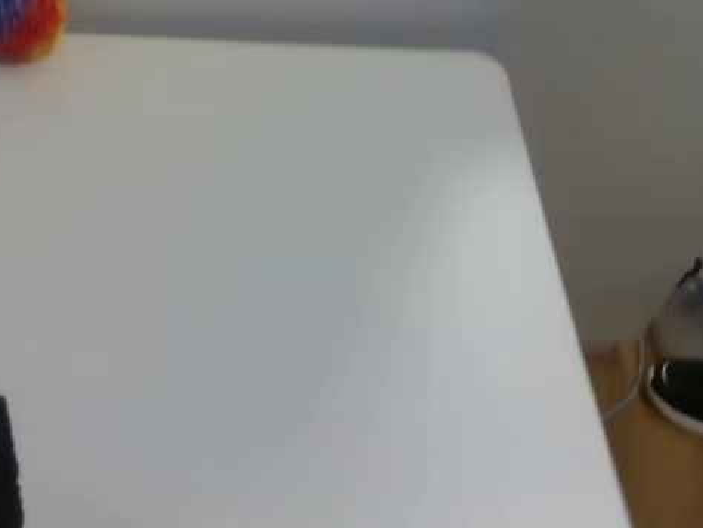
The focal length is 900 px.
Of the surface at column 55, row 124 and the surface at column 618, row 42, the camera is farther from the surface at column 618, row 42.
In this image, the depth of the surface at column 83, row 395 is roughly 0.51 metres.
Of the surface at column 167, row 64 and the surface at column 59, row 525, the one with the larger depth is the surface at column 167, row 64.
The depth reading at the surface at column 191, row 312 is 0.55 metres.
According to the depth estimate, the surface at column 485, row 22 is 0.79 metres from the camera.
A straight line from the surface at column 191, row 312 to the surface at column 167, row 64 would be 0.25 metres long.
